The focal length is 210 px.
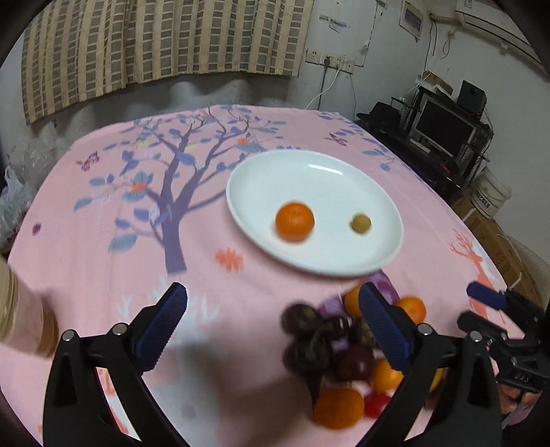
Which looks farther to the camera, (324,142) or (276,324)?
(324,142)

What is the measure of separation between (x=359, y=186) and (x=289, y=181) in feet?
0.415

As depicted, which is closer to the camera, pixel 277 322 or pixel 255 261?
pixel 277 322

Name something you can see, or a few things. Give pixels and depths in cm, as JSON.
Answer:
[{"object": "cloth", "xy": [103, 241], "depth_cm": 20.6}, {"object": "small yellow-green fruit", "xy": [360, 224], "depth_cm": 26.9}, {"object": "white plate", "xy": [275, 172], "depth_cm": 33.7}]

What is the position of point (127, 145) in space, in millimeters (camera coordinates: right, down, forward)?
(-315, -177, 357)

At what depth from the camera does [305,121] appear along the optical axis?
0.564 meters

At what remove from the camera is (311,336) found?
165 mm

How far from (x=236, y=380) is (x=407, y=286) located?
232 mm

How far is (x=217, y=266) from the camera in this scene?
215mm

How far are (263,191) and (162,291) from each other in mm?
193

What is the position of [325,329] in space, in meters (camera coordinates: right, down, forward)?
(0.047, 0.091, 0.167)

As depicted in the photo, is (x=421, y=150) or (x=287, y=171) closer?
(x=287, y=171)

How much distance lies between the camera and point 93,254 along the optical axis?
189 millimetres

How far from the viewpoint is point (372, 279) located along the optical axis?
23.2 centimetres

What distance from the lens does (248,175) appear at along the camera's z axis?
306mm

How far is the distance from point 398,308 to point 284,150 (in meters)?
0.327

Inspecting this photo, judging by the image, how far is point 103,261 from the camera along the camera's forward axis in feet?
0.619

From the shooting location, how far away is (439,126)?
0.971 metres
